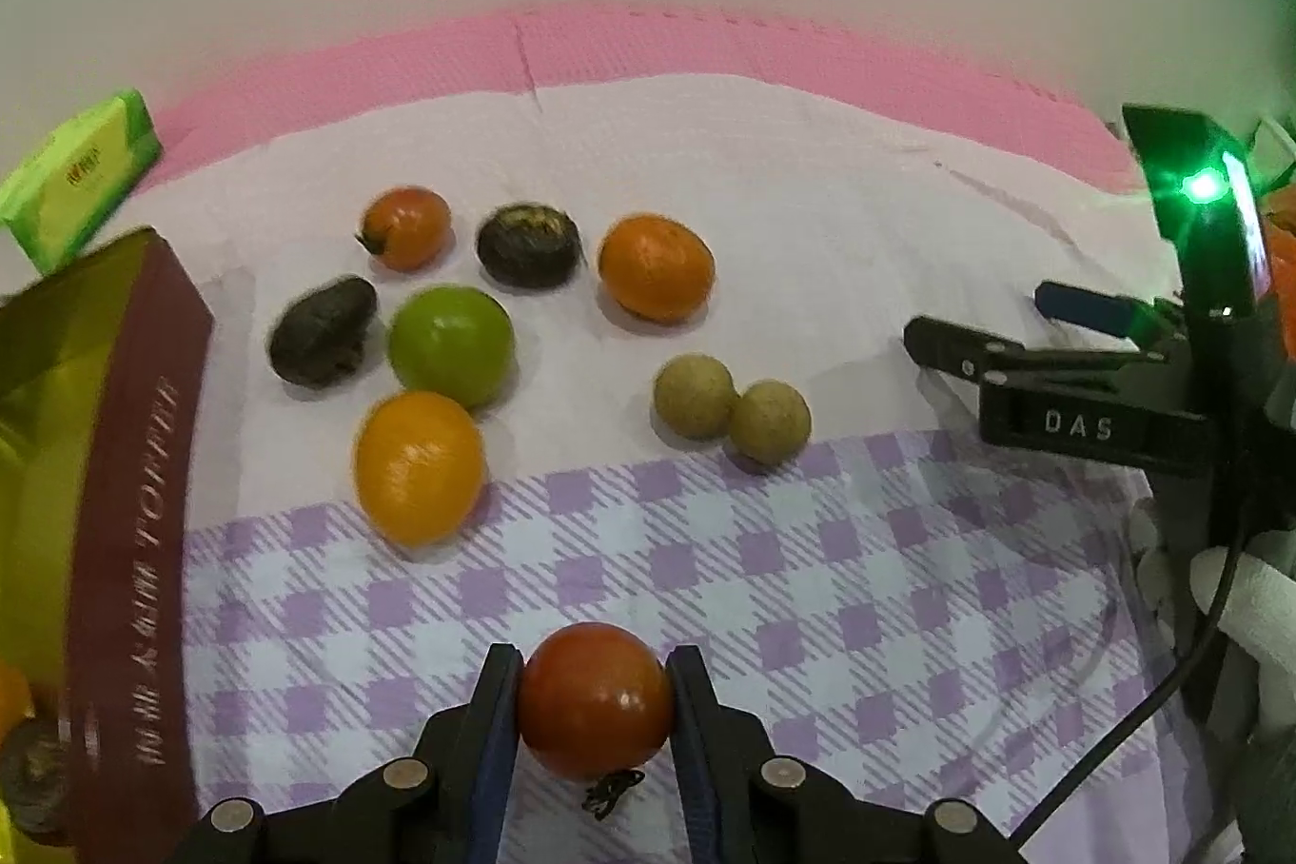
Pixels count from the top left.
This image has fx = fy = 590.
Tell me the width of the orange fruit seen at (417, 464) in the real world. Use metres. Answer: ~0.034 metres
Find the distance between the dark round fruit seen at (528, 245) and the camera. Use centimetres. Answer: ~18.2 centimetres
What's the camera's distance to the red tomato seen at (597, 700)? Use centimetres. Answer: ~10.0 centimetres
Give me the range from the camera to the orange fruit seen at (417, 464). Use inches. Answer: ~5.3 inches
